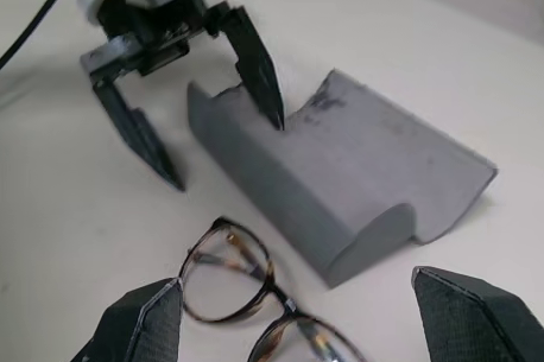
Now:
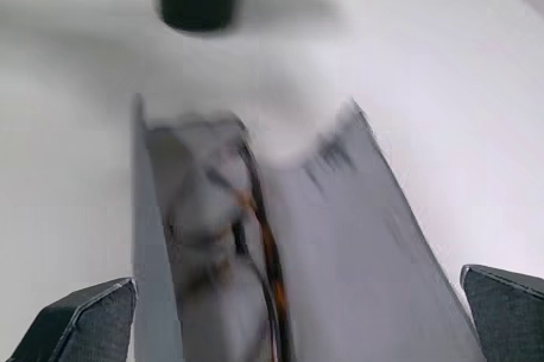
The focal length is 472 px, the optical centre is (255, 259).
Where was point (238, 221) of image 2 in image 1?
moved
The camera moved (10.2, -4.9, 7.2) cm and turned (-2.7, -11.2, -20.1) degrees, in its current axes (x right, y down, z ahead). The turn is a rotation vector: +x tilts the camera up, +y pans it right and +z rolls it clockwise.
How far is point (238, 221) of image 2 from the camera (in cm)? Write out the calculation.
In image 1: it moved, so can't triangulate
Estimated depth ~ 21.8 cm
